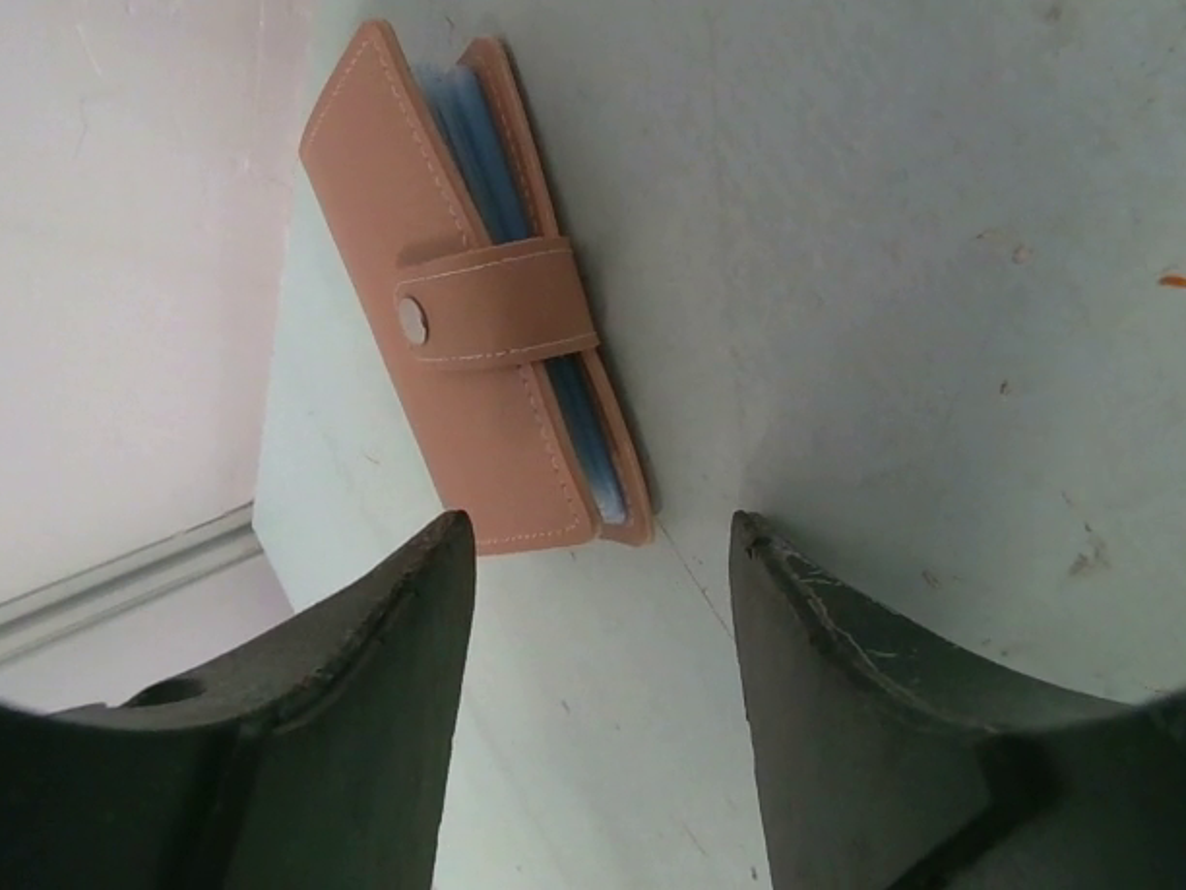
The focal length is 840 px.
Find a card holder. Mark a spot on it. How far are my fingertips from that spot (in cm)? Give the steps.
Where the fingertips would meet: at (599, 527), depth ≈ 14.9 cm
Card holder: at (469, 299), depth ≈ 15.0 cm
Forward = object depth − fingertip depth = 15.0 − 14.9 = 0.1 cm
Right of the fingertips ≈ -2.3 cm
Down from the fingertips ≈ -4.1 cm
Total distance = √(forward² + right² + down²) = √(0.1² + (-2.3)² + (-4.1)²) = 4.7 cm
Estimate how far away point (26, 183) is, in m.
0.233
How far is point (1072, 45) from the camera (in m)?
0.079
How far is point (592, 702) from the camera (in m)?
0.223
